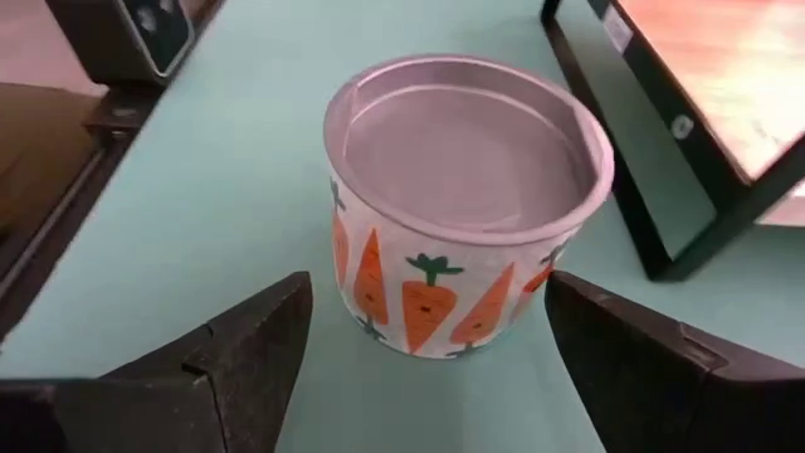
How far is the carrot can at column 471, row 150 from the tool's pointing line, up or down, in the wrist camera image?
3.7 cm up
How much more forward travel do the fingers need to be level with the carrot can?
0.7 cm
How far do the fingertips need to slide left or right to match up with the carrot can?
0.7 cm right
